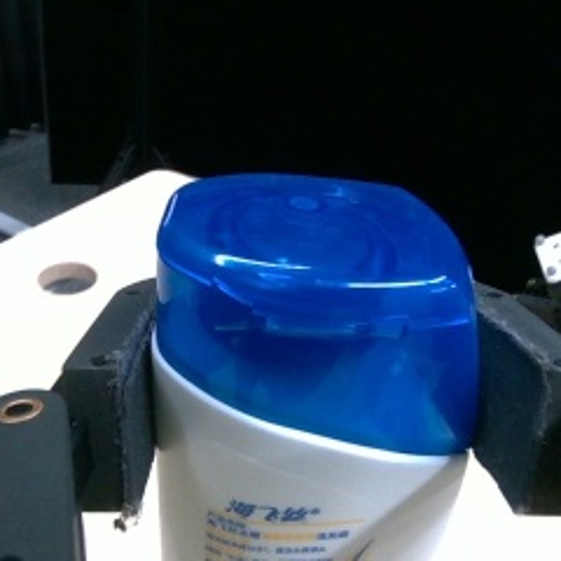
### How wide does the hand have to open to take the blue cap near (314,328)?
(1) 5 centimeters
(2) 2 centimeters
1

